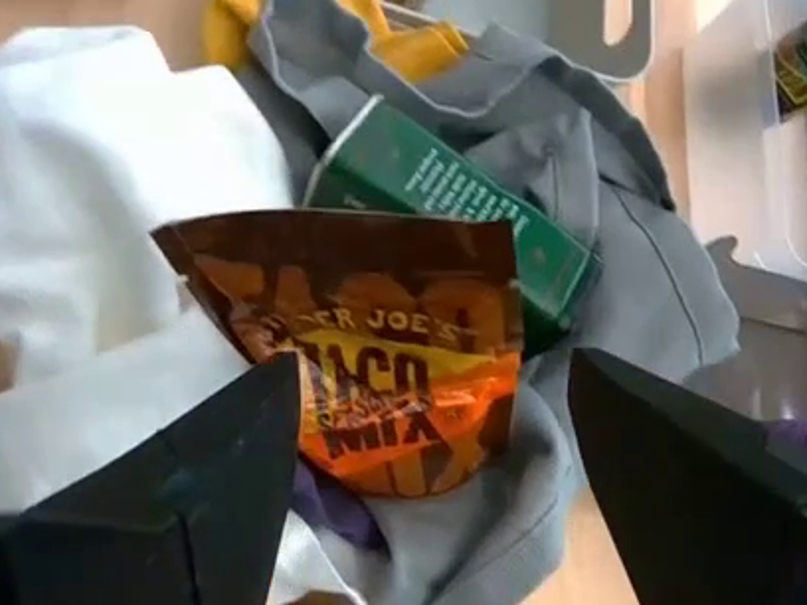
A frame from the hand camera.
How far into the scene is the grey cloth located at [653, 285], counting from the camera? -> 204 millimeters
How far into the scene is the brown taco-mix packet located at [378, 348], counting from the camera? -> 148 millimeters
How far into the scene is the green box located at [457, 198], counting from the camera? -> 177 millimeters
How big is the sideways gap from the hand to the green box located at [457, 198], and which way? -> right 15 millimeters
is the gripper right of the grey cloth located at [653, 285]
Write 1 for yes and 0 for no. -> 0
